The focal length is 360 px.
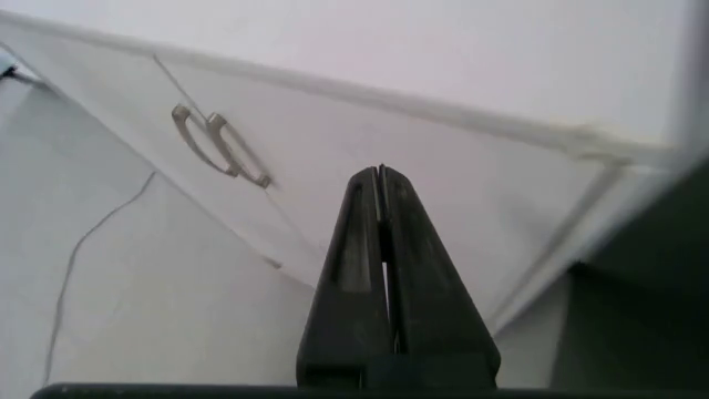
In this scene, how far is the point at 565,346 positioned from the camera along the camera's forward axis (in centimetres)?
81.5

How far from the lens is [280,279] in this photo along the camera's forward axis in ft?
3.06

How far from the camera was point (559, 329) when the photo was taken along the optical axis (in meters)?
0.85

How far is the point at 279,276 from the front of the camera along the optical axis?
0.94 m

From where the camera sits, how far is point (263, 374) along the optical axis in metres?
0.83

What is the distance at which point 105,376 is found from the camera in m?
0.96
